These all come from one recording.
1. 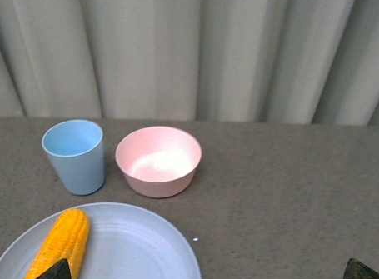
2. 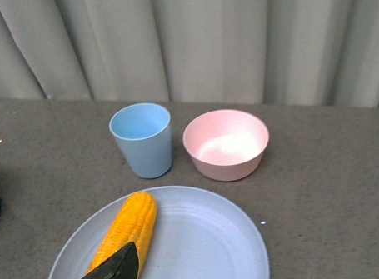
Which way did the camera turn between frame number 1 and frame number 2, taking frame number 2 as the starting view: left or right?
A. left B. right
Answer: B
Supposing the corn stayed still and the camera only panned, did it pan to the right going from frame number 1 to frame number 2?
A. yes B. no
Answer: B
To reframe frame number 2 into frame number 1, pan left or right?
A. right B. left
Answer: A
